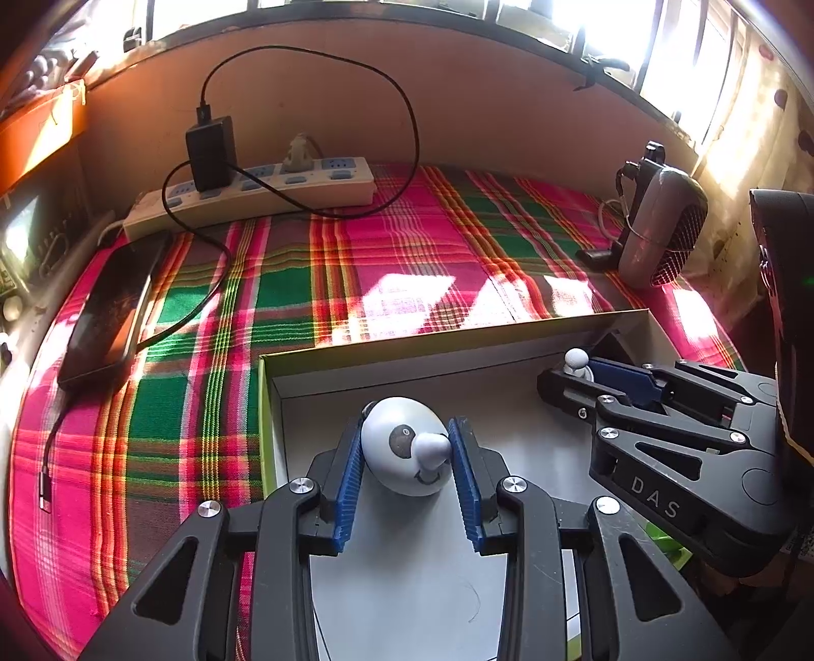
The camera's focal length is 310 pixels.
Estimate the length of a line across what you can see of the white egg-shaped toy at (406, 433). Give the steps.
Actual span ≈ 3.7 cm
Opposite edges: (406, 397), (406, 496)
Span in the image = 496 − 397 = 99 px
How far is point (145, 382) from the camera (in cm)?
13.3
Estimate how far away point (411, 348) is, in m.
0.14
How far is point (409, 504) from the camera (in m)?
0.12
